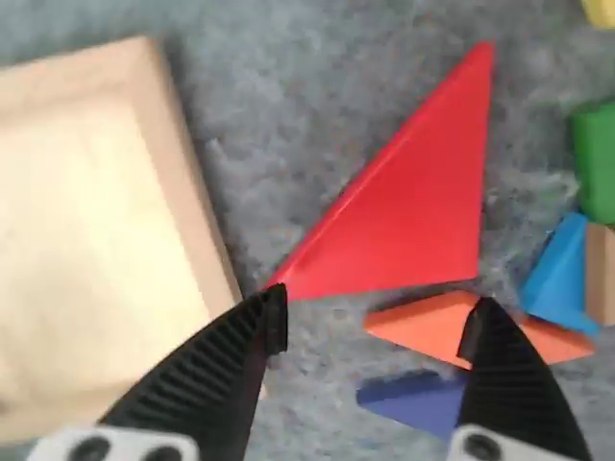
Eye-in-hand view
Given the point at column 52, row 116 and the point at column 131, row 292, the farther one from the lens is the point at column 131, row 292.
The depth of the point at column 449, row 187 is 134 millimeters.
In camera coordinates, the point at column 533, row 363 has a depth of 94 millimeters.
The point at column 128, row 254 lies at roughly 144 millimeters from the camera.
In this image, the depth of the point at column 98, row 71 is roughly 116 millimeters.
